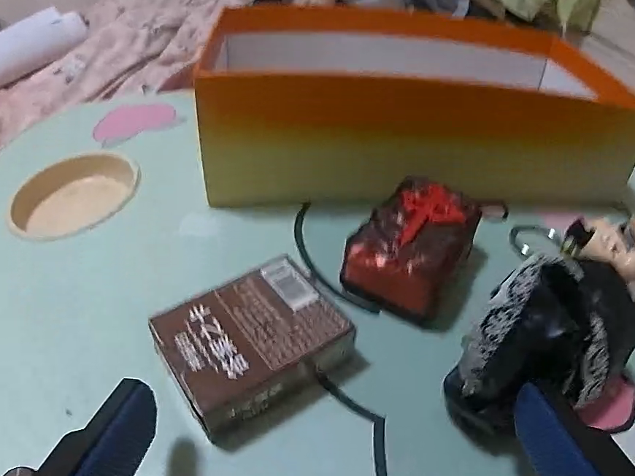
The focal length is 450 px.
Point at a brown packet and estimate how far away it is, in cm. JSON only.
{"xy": [255, 343], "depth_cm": 13.0}
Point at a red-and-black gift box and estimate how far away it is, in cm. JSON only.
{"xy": [412, 248], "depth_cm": 15.9}
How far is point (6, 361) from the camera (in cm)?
13.5
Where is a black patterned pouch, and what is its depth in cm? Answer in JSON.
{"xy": [539, 343], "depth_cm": 11.1}
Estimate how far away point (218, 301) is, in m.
0.140
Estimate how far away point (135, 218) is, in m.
0.199
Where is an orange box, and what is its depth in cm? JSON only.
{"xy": [408, 139], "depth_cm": 18.6}
